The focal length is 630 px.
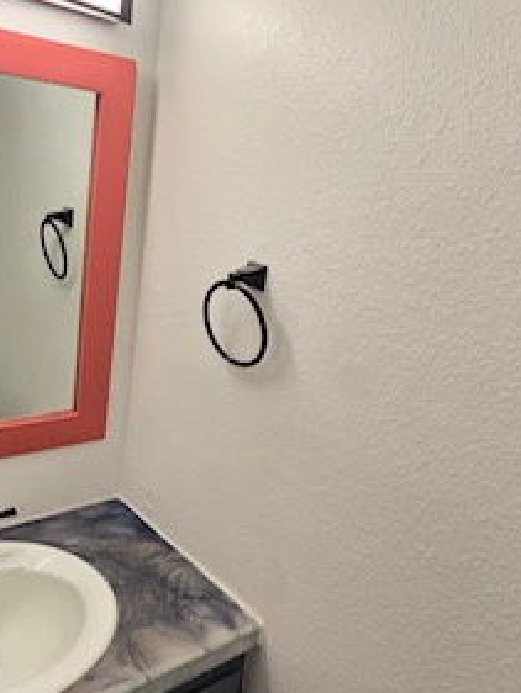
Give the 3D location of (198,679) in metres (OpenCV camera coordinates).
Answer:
(-0.12, 0.64, 1.23)

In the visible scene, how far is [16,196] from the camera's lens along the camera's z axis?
1.31 metres

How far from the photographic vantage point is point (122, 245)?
1.44 m

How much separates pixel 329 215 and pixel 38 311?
73 centimetres

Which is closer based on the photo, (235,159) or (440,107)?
(440,107)

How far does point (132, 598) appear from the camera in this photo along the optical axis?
4.23 ft

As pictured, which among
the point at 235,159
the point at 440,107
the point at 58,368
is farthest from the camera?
the point at 58,368

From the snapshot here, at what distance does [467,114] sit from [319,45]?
0.31 meters

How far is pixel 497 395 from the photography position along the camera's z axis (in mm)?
871

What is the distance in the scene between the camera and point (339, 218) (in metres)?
1.04

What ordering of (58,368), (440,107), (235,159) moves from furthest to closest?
(58,368) > (235,159) > (440,107)

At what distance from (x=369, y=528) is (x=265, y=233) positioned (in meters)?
0.55

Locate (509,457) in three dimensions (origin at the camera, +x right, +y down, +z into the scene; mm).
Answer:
(327, 145, 866)

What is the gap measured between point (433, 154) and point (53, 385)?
0.99 m

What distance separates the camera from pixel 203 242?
130 centimetres

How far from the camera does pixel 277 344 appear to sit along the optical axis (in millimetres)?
1167

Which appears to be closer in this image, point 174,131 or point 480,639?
point 480,639

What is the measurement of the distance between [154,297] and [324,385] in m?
0.54

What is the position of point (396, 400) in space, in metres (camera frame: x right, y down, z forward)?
(0.20, 0.08, 0.99)

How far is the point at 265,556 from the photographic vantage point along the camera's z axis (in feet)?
4.08

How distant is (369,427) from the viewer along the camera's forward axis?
1.03 m

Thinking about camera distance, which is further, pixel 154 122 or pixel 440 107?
pixel 154 122

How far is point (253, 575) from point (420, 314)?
66 cm
